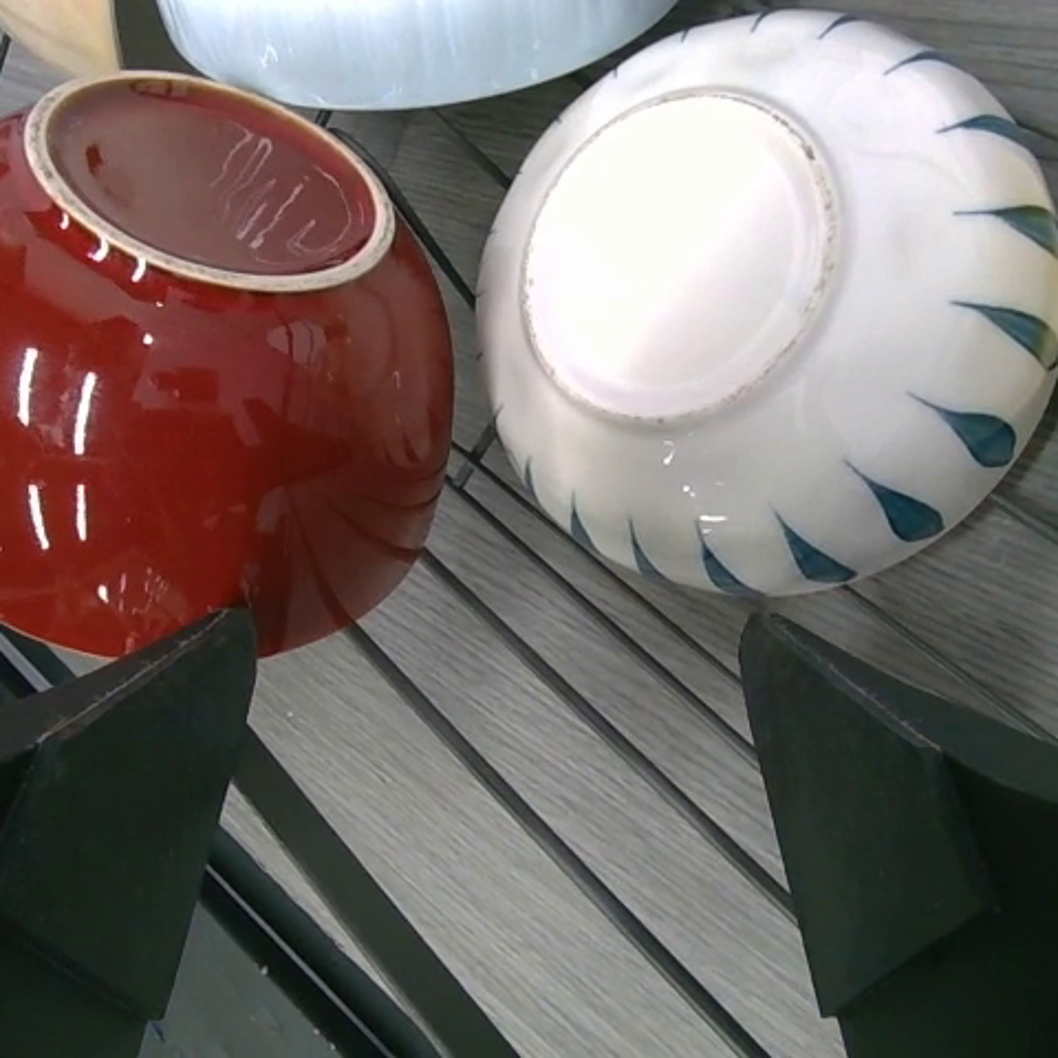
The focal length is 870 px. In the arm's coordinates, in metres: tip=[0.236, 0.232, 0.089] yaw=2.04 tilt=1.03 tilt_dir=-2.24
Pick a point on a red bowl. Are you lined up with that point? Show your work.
Red bowl: pixel (157, 358)
Spot straight below the gripper: (679, 606)
Error right in the image ~ -0.028 m
Error up in the image ~ 0.042 m
Image right, in the arm's axes = (cos(yaw), sin(yaw)) = (cos(2.04), sin(2.04)) = (-0.452, 0.892)
Image up, in the arm's axes = (-sin(yaw), cos(yaw)) = (-0.892, -0.452)
Move = error right * image right + error up * image up = -0.028 * (-0.452, 0.892) + 0.042 * (-0.892, -0.452) = (-0.025, -0.044) m
Goal = tip + move = (0.236, 0.232) + (-0.025, -0.044) = (0.211, 0.188) m
Length of the move = sqrt((-0.025)**2 + (-0.044)**2) = 0.051 m
Lined up (within 0.02 m)? 0.051 >= 0.02, so no
